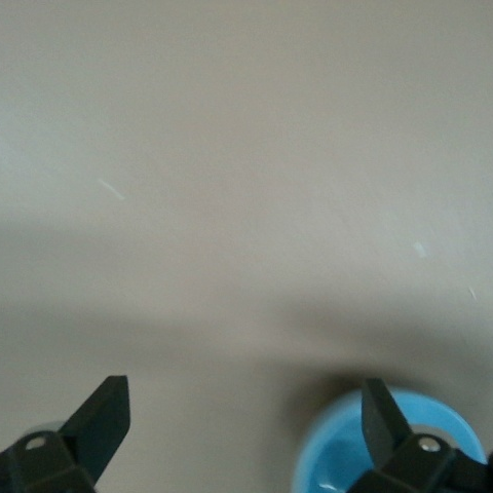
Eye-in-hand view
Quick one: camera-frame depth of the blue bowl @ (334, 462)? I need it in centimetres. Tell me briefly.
Roughly 28.1 cm from the viewpoint.
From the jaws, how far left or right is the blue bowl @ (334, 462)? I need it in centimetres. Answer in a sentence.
It comes to 5.6 cm to the right.
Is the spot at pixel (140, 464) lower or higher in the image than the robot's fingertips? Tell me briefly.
The spot at pixel (140, 464) is lower in the image.
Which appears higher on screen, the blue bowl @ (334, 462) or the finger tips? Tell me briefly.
In the shot, the finger tips appear higher than the blue bowl @ (334, 462).
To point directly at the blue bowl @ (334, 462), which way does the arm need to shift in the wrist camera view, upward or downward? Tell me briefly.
Down, in the camera frame.
